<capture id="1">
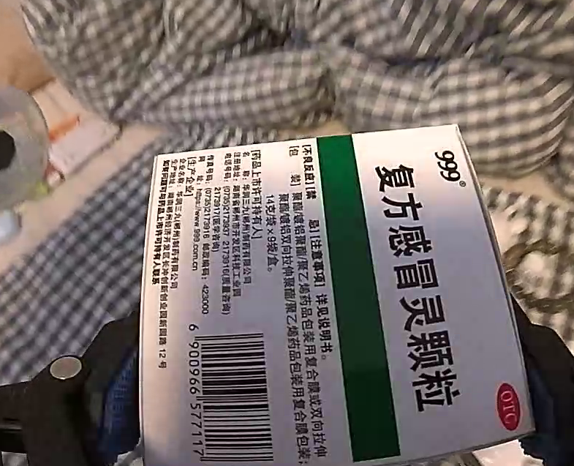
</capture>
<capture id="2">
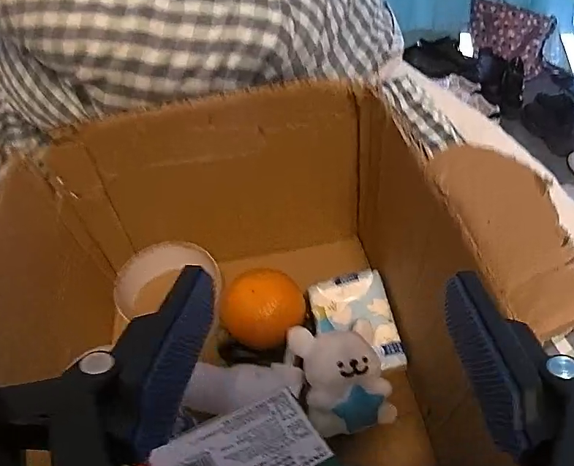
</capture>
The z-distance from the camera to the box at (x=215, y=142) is 29.5 centimeters.
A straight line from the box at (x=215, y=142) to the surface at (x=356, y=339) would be 15.5 centimeters long.
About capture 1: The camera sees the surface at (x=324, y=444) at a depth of 7.7 centimeters.
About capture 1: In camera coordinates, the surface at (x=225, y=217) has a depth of 9.9 centimeters.
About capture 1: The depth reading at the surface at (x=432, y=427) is 7.5 centimeters.
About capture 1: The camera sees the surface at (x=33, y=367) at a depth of 35.9 centimeters.
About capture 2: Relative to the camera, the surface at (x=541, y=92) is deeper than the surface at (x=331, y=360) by 121.7 centimeters.
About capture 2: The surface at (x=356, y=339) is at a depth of 25.9 centimeters.
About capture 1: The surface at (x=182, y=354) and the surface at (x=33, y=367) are 36.2 centimeters apart.
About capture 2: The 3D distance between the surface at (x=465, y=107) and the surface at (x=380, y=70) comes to 12.4 centimeters.
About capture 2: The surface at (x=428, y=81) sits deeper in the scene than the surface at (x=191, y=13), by 23.8 centimeters.
